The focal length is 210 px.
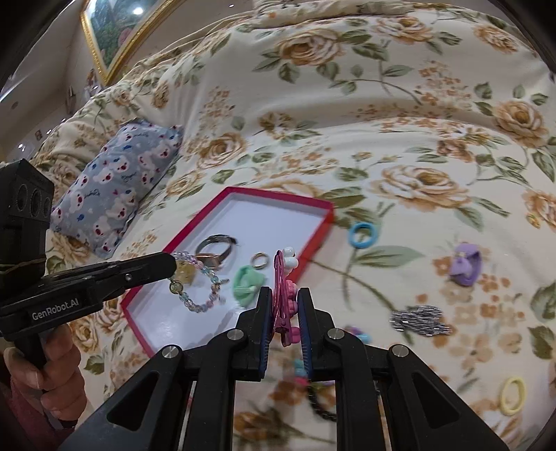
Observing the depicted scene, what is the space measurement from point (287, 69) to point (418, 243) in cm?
49.4

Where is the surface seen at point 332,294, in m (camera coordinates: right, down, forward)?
(0.050, 0.056, 0.205)

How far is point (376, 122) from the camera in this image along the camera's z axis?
0.402m

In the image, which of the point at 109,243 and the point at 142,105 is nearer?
the point at 109,243

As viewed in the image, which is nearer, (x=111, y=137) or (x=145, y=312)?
(x=145, y=312)

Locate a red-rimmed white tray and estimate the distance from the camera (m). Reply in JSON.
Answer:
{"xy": [278, 200], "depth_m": 0.321}

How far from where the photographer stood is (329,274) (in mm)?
223

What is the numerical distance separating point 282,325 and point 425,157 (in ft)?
1.202

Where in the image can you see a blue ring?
(361, 235)

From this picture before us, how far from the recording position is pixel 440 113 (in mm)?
319

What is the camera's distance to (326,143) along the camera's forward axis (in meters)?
0.421

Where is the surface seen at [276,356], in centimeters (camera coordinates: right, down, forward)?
(-0.5, 10.7, 17.4)

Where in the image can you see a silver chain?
(419, 318)

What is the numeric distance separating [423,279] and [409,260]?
0.028m

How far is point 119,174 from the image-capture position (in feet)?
1.648

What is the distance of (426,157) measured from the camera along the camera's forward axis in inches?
11.56

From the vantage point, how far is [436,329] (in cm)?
13.9

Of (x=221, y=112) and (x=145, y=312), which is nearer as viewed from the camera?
(x=145, y=312)

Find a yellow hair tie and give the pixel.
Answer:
(512, 395)

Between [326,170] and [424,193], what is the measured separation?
0.177 metres

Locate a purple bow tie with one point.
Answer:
(466, 265)

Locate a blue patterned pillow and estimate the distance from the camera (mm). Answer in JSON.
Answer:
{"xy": [114, 187], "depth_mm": 491}

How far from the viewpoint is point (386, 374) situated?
5.7 cm
